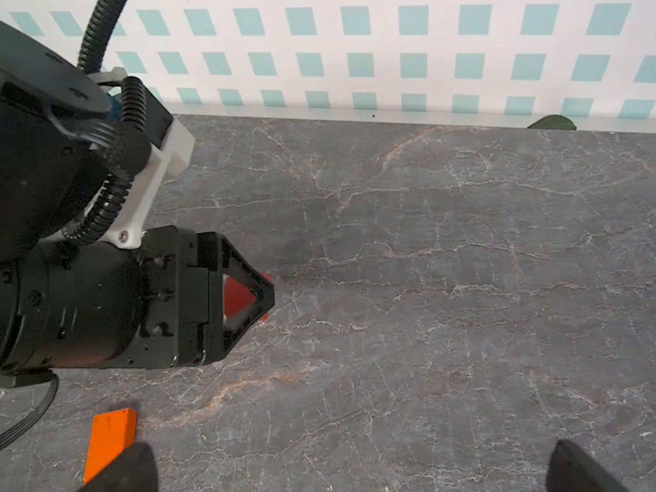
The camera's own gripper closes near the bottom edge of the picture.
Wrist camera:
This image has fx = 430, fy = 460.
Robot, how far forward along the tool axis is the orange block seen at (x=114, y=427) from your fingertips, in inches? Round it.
About 7 in
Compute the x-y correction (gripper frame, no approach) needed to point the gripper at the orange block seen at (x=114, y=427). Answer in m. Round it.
0.19 m left and 0.19 m down
